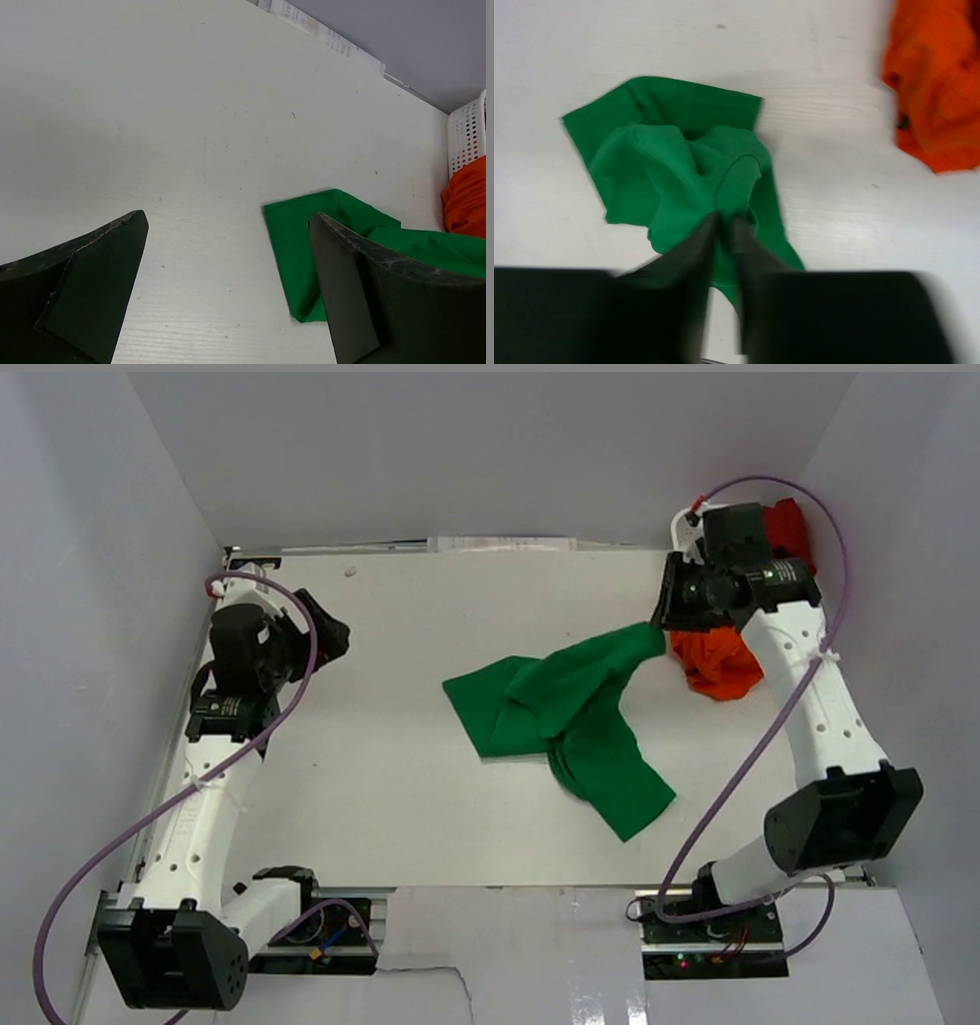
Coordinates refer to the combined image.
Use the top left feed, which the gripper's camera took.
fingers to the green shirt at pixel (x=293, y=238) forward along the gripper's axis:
14 cm
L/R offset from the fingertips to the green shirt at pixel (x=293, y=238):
9 cm to the right
